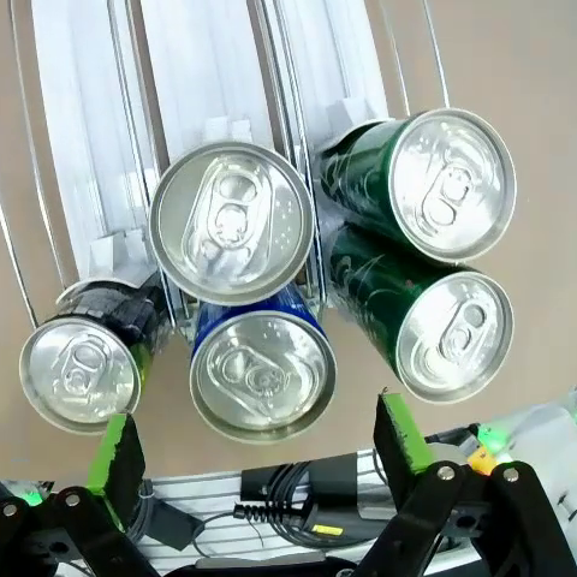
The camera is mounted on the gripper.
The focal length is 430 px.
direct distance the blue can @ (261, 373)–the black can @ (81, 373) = 7.1 cm
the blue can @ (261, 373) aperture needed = 5.1 cm
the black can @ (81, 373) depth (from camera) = 16.3 cm
